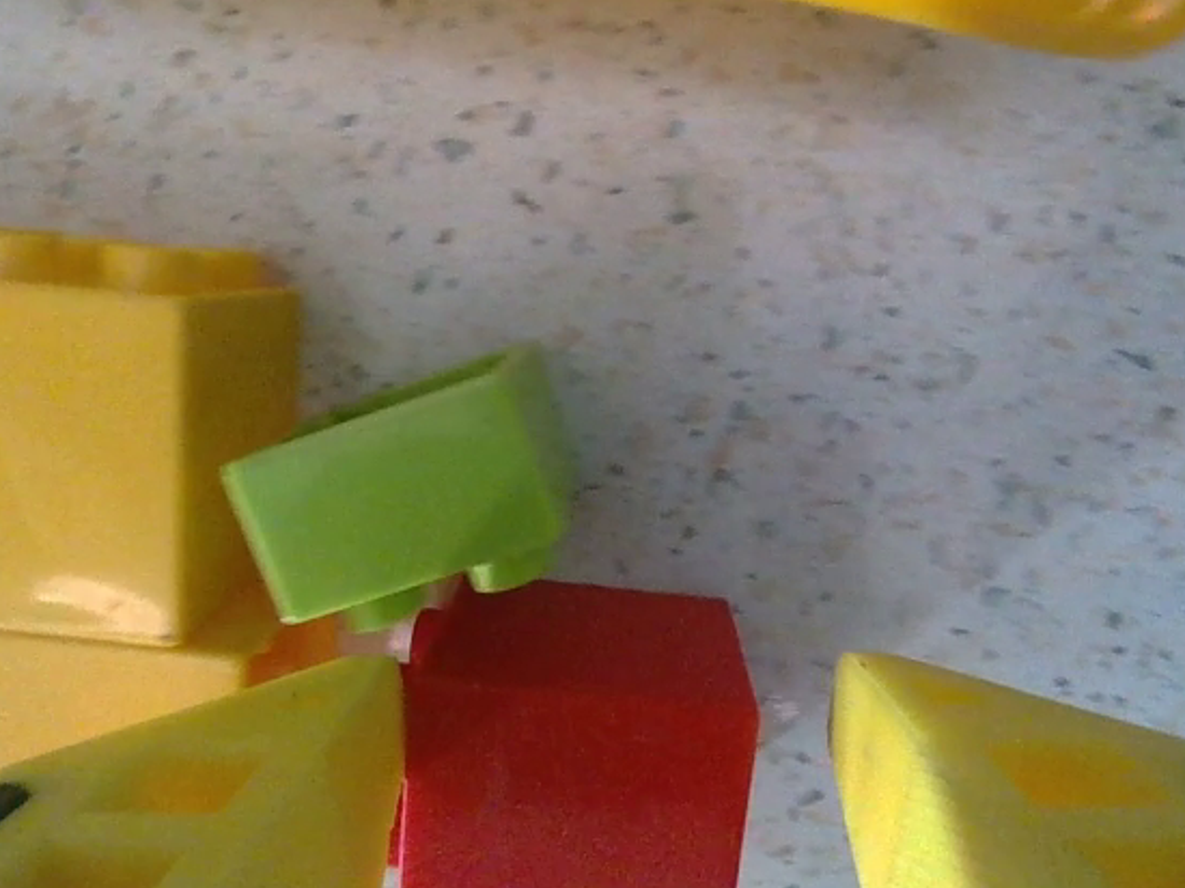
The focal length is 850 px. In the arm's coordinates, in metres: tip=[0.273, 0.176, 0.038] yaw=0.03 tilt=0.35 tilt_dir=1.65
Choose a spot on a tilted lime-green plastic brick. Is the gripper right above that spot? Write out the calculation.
Tilted lime-green plastic brick: at (397, 494)
Going straight down, the gripper lands at: (616, 699)
Gap right in the picture ~ -0.022 m
Gap up in the picture ~ 0.024 m
Picture right, in the arm's axes = (cos(yaw), sin(yaw)) = (cos(0.03), sin(0.03)) = (1.000, 0.030)
Picture up, in the arm's axes = (-sin(yaw), cos(yaw)) = (-0.030, 1.000)
Move = gap right * picture right + gap up * picture up = -0.022 * (1.000, 0.030) + 0.024 * (-0.030, 1.000) = (-0.023, 0.023) m
Target = tip + move = (0.273, 0.176) + (-0.023, 0.023) = (0.250, 0.199) m
Distance to move = sqrt((-0.023)**2 + 0.023**2) = 0.033 m
Lined up (within 0.02 m)? 0.033 >= 0.02, so no
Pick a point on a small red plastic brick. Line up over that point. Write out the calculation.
Small red plastic brick: at (576, 744)
Going straight down, the gripper lands at: (616, 699)
Gap right in the picture ~ -0.004 m
Gap up in the picture ~ -0.005 m
Picture right, in the arm's axes = (cos(yaw), sin(yaw)) = (cos(0.03), sin(0.03)) = (1.000, 0.030)
Picture up, in the arm's axes = (-sin(yaw), cos(yaw)) = (-0.030, 1.000)
Move = gap right * picture right + gap up * picture up = -0.004 * (1.000, 0.030) + (-0.005) * (-0.030, 1.000) = (-0.004, -0.005) m
Target = tip + move = (0.273, 0.176) + (-0.004, -0.005) = (0.269, 0.171) m
Distance to move = sqrt((-0.004)**2 + (-0.005)**2) = 0.006 m
Already lined up (within 0.02 m)? 0.006 < 0.02, so yes
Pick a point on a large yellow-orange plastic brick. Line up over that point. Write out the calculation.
Large yellow-orange plastic brick: at (95, 429)
Going straight down, the gripper lands at: (616, 699)
Gap right in the picture ~ -0.054 m
Gap up in the picture ~ 0.031 m
Picture right, in the arm's axes = (cos(yaw), sin(yaw)) = (cos(0.03), sin(0.03)) = (1.000, 0.030)
Picture up, in the arm's axes = (-sin(yaw), cos(yaw)) = (-0.030, 1.000)
Move = gap right * picture right + gap up * picture up = -0.054 * (1.000, 0.030) + 0.031 * (-0.030, 1.000) = (-0.055, 0.029) m
Target = tip + move = (0.273, 0.176) + (-0.055, 0.029) = (0.218, 0.205) m
Distance to move = sqrt((-0.055)**2 + 0.029**2) = 0.062 m
Already lined up (within 0.02 m)? 0.062 >= 0.02, so no
